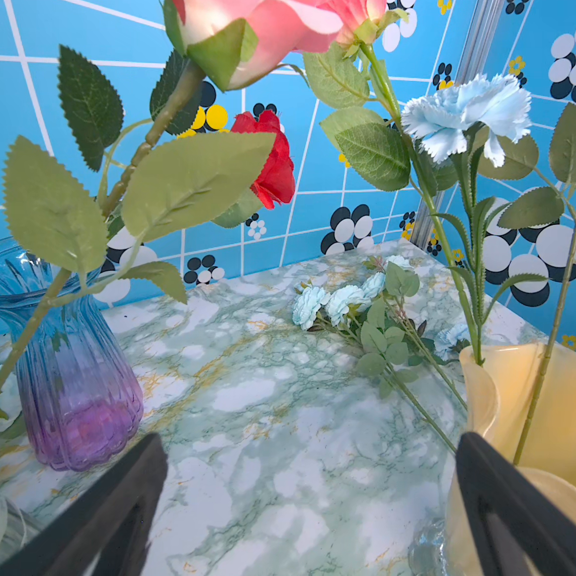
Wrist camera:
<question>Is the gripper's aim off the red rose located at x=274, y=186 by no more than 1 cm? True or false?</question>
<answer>false</answer>
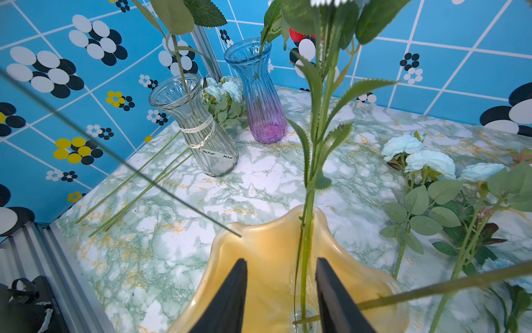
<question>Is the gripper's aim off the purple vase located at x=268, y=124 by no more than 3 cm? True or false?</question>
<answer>false</answer>
